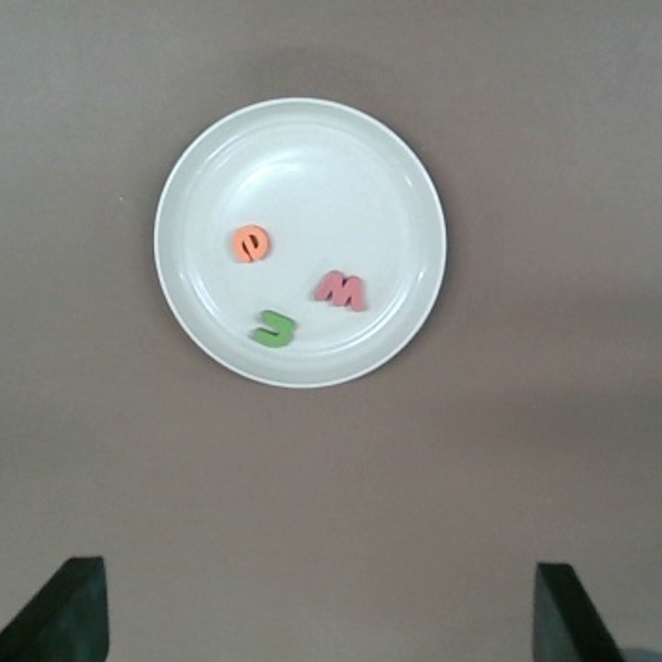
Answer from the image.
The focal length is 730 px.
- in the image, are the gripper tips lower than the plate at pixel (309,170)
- Yes.
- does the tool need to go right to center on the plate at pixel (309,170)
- No.
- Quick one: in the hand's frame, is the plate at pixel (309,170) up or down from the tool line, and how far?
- 118 millimeters up.
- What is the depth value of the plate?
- About 505 millimeters.
